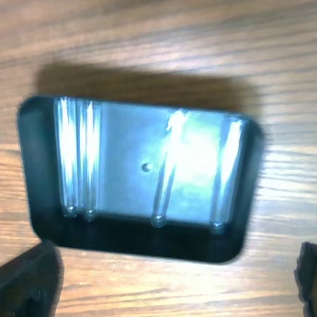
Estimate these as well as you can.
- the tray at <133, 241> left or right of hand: left
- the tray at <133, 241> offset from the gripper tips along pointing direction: 13.3 centimetres
